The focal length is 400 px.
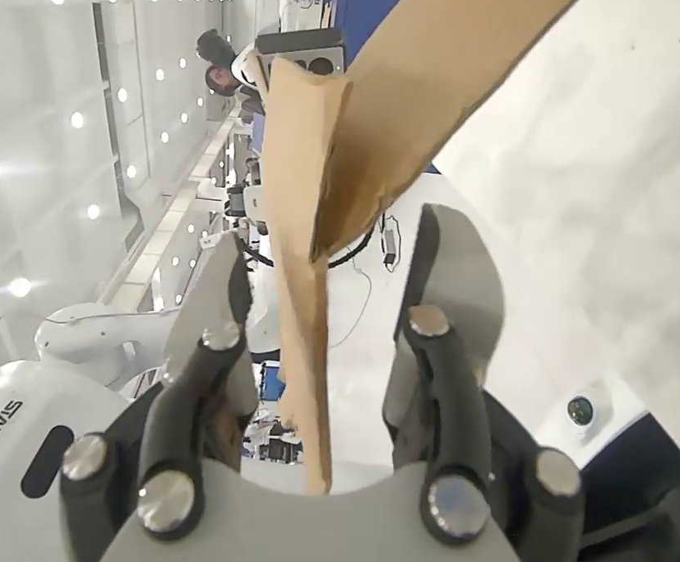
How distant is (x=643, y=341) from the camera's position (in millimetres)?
266

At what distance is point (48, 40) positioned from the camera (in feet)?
13.060

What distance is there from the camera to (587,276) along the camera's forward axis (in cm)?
31.2

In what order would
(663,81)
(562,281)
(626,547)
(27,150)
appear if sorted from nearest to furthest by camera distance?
(663,81) < (562,281) < (626,547) < (27,150)

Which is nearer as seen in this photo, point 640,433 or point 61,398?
point 61,398

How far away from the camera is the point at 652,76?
0.846 feet

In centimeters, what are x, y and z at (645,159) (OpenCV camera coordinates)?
(20.5, -8.0, 26.4)

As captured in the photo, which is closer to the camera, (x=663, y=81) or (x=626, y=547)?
(x=663, y=81)

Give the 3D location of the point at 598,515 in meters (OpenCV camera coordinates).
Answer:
(0.453, 0.407, 0.740)

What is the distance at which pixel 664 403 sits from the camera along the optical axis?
252 mm

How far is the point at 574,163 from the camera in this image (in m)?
0.326

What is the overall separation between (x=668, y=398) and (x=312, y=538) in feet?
0.919

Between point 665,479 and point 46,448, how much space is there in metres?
0.850

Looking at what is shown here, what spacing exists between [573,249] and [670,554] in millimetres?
598

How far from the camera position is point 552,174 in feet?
1.150

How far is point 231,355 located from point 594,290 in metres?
0.306

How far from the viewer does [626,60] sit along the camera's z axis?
278 millimetres

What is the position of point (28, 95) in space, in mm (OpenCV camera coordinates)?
(-3462, -2059, 3853)

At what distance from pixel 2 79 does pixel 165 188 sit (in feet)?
10.205

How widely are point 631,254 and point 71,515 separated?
1.072 ft

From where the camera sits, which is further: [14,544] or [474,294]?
[14,544]

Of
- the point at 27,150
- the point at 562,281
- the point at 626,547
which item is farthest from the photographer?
the point at 27,150

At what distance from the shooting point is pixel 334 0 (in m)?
1.185
